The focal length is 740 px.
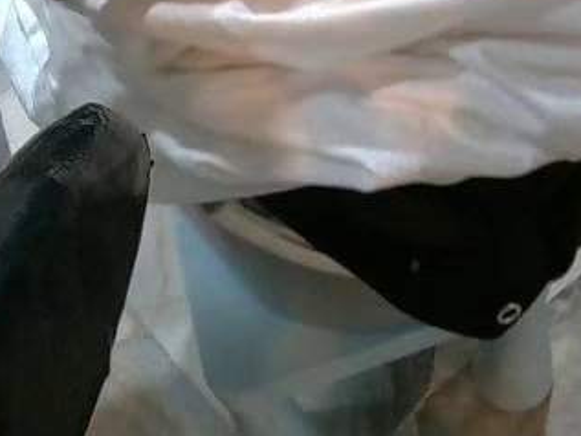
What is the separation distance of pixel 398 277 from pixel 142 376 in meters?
0.63

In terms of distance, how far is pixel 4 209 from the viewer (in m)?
0.07

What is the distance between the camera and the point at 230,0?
237mm

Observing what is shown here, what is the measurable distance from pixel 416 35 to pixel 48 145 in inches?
6.11

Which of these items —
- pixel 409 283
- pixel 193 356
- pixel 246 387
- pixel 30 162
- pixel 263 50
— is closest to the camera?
pixel 30 162

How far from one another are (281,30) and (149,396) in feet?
2.46

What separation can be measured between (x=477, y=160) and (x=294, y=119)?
0.06 metres

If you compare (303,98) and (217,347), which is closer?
(303,98)

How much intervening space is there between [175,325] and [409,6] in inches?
30.48

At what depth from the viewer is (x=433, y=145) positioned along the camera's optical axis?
23.6 centimetres

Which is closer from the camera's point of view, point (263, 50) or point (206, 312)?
point (263, 50)

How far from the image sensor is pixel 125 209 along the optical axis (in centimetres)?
9.4

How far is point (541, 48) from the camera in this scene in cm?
22.3

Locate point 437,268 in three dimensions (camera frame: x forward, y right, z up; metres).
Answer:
(0.343, 0.067, -0.023)

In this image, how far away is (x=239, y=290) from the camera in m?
0.64

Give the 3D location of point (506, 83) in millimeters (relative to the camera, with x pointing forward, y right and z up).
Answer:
(227, 67, 42)

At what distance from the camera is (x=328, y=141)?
0.796 ft

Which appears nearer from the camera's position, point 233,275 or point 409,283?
point 409,283

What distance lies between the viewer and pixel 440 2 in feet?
0.70

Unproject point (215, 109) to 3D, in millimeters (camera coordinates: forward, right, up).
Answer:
(251, -25, 37)

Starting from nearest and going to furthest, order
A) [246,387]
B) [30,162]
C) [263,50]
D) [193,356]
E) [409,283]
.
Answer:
[30,162], [263,50], [409,283], [246,387], [193,356]

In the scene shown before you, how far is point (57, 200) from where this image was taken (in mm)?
74
